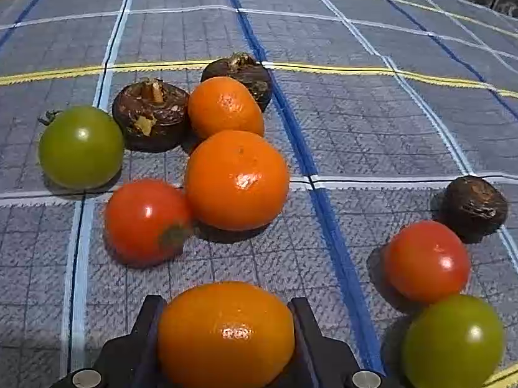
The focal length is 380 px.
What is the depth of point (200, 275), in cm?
14.2
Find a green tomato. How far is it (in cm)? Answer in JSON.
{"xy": [452, 346], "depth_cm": 9.6}
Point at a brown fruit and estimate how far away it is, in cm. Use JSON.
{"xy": [474, 207], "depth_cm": 15.1}
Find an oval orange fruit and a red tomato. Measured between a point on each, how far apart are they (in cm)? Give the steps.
Oval orange fruit: pixel (226, 340), depth: about 9.4 cm
Red tomato: pixel (147, 222), depth: about 12.5 cm
Difference across the image: about 3.9 cm
Depth difference = 12.5 - 9.4 = 3.1 cm
Distance = sqrt(difference across the image^2 + depth difference^2) = sqrt(3.9^2 + 3.1^2) = 5.0 cm
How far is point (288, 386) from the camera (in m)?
0.12
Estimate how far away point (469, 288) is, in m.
0.14
